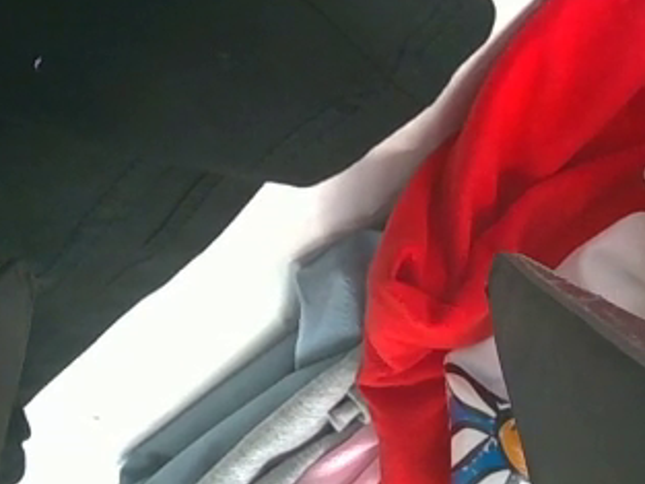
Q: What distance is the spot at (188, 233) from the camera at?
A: Approximately 20.7 cm.
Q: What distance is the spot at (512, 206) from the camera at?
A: Approximately 23.1 cm.
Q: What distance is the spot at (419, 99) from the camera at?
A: Approximately 18.4 cm.
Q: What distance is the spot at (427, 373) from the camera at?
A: Approximately 24.5 cm.
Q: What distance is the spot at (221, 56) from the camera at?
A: Approximately 15.2 cm.
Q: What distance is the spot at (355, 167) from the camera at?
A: Approximately 22.9 cm.
